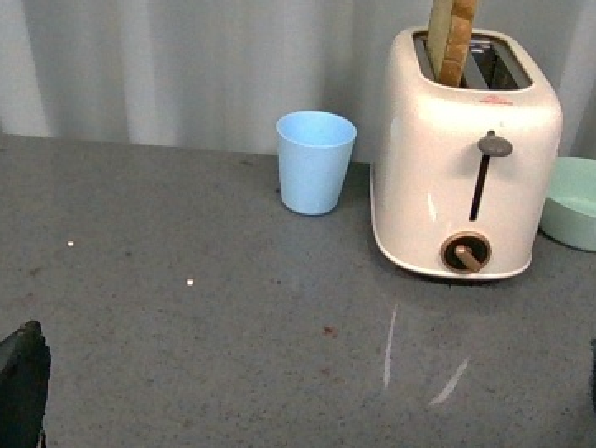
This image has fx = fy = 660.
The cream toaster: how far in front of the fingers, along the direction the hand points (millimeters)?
367
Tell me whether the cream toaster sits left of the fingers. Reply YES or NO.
NO
